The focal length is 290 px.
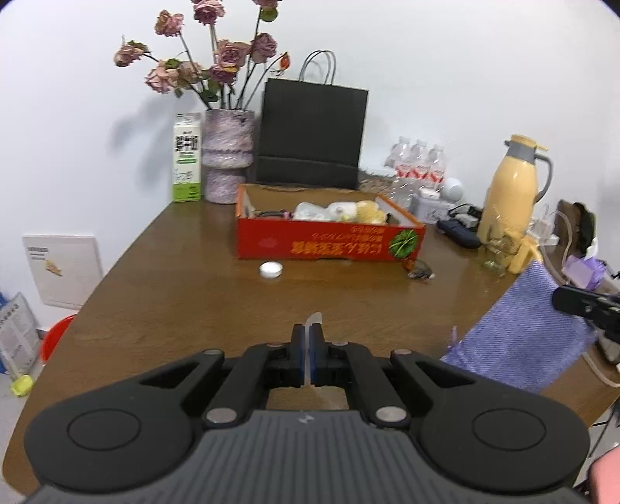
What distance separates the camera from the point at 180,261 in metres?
0.424

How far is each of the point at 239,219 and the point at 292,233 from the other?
0.271 feet

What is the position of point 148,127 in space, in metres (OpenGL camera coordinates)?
(-0.452, 0.376, -0.671)

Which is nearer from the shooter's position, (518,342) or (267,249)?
(518,342)

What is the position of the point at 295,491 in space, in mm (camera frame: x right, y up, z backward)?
(-2, -39, -37)

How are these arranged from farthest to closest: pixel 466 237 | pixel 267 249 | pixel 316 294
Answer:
pixel 466 237
pixel 267 249
pixel 316 294

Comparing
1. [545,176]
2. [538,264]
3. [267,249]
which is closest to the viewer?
[538,264]

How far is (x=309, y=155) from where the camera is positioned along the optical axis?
0.668 m

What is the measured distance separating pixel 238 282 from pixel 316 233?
143 mm

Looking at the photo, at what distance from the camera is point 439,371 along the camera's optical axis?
0.079m

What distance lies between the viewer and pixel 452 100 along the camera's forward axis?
2.348 ft

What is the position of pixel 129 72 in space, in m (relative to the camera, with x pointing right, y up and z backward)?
(-0.512, 0.538, -0.581)

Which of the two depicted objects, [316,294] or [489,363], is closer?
[489,363]

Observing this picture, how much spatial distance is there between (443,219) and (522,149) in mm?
309

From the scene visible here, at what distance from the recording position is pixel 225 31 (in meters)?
0.573

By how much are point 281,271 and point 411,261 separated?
22.9 centimetres

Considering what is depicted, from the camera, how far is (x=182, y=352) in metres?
0.264

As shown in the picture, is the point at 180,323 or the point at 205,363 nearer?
the point at 205,363

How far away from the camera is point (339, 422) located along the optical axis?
5.7 cm

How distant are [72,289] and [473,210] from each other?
1508 millimetres

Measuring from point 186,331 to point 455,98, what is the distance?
0.933 m

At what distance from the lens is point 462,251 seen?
23.54 inches

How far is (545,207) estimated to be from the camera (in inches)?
35.96
